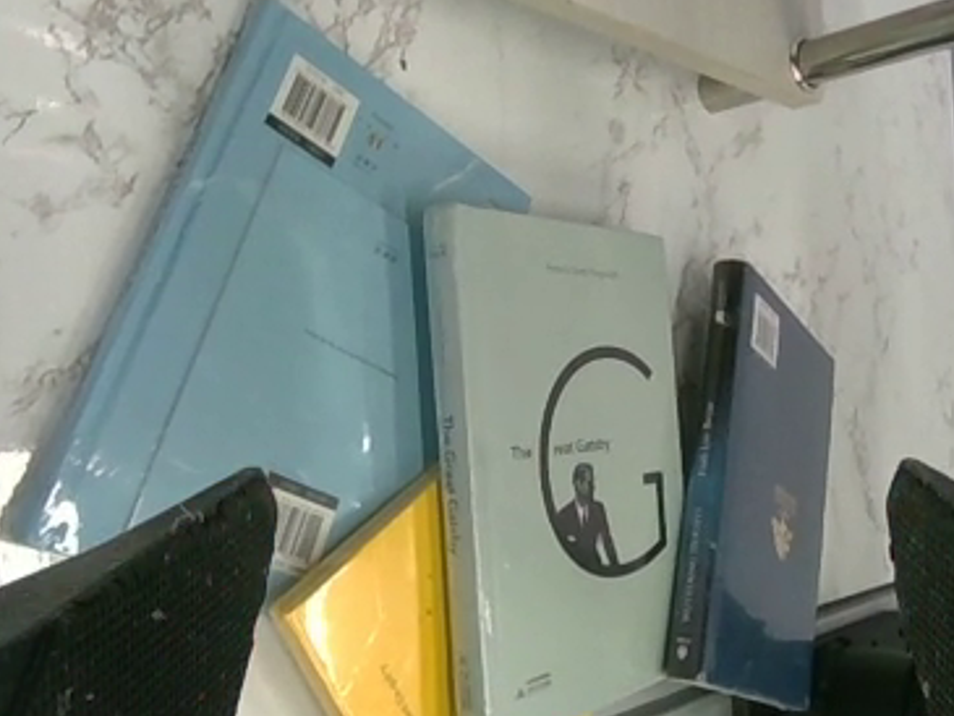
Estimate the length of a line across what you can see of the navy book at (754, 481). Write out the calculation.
Real span: about 21.7 cm
Edge pixels: (736, 693), (772, 287)
Span in pixels = sqrt((772 - 736)^2 + (693 - 287)^2) = 408 px
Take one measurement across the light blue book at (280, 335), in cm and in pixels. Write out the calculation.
Real span: about 12.8 cm
Edge pixels: (137, 267), (432, 408)
Span in pixels = sqrt((432 - 137)^2 + (408 - 267)^2) = 327 px
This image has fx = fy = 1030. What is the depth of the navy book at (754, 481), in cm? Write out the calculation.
Distance = focal length * real span / span in pixels = 1030 * 21.7 / 408 = 54.8 cm
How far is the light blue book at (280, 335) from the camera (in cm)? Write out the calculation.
Distance = focal length * real span / span in pixels = 1030 * 12.8 / 327 = 40.3 cm
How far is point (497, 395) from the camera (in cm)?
41.3
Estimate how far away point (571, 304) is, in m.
0.453
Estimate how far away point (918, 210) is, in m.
0.805
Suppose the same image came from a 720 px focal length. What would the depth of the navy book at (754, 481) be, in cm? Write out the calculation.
Distance = focal length * real span / span in pixels = 720 * 21.7 / 408 = 38.3 cm
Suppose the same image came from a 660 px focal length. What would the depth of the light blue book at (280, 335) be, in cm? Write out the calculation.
Distance = focal length * real span / span in pixels = 660 * 12.8 / 327 = 25.8 cm
